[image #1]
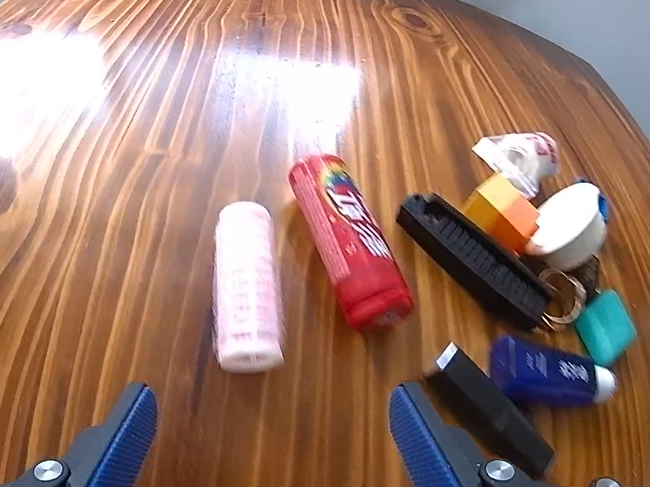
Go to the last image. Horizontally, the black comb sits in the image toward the right.
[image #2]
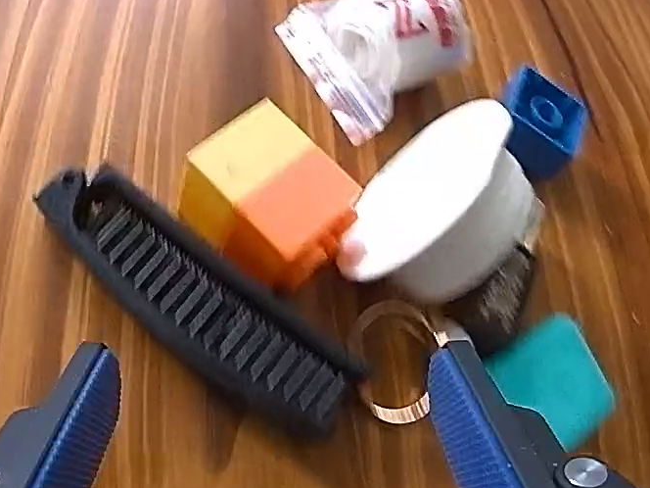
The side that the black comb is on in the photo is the left.
